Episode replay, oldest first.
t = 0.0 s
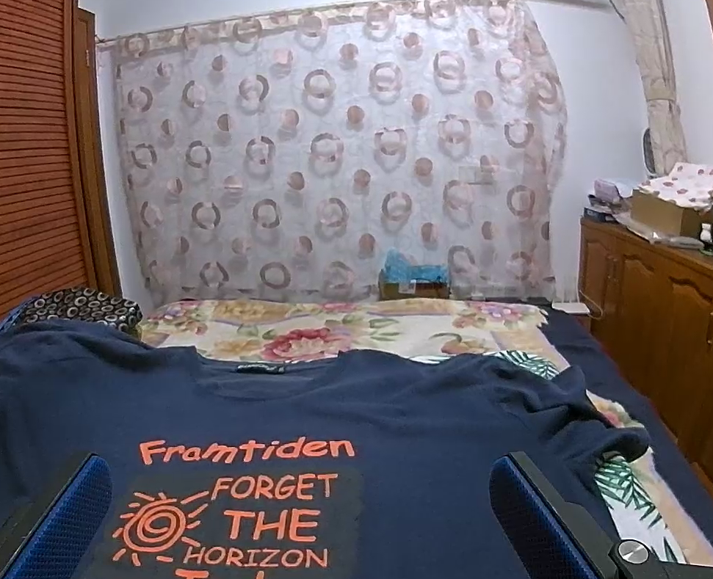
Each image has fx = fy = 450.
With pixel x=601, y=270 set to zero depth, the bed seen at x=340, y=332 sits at -0.68m.
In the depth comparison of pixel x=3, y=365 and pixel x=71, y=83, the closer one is pixel x=3, y=365.
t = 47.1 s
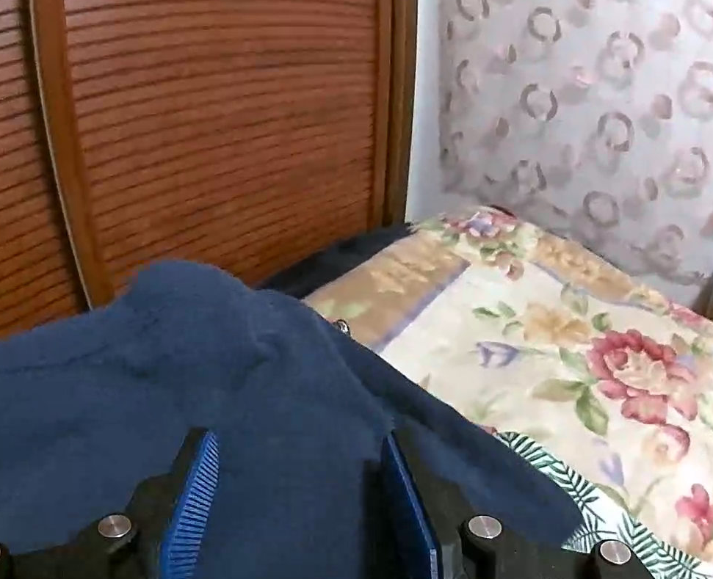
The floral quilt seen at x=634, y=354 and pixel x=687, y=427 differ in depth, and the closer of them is pixel x=687, y=427.
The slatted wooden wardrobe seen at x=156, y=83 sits 0.64m from the camera.
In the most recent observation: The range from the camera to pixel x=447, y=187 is 2.02m.
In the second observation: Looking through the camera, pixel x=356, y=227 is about 1.18m away.
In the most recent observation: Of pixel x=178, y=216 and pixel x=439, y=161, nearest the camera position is pixel x=178, y=216.
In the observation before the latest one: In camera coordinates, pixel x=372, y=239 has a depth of 2.30m.
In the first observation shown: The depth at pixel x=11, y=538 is 0.06m.
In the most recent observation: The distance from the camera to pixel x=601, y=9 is 1.29m.
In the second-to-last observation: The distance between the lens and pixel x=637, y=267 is 1.69m.
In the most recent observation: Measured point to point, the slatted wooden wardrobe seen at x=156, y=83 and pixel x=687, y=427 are 1.00m apart.
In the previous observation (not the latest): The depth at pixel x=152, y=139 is 2.25m.
